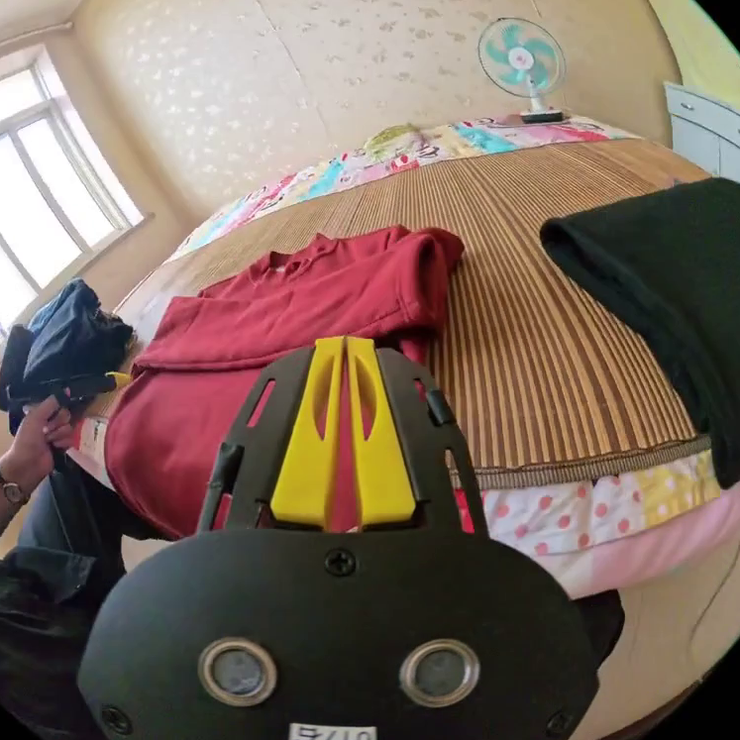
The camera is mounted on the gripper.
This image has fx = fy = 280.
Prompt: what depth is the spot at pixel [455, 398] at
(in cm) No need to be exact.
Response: 28

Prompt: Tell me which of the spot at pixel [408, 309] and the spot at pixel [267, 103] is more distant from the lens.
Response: spot at pixel [267, 103]

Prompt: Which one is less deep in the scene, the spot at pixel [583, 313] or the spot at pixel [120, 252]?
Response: spot at pixel [583, 313]

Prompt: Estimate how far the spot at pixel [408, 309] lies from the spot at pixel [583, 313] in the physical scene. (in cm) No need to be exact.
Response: 22

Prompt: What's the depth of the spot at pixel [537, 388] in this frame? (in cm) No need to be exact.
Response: 25

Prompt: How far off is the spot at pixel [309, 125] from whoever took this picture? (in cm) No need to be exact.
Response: 139

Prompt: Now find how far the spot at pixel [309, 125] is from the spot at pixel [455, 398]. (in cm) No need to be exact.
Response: 208

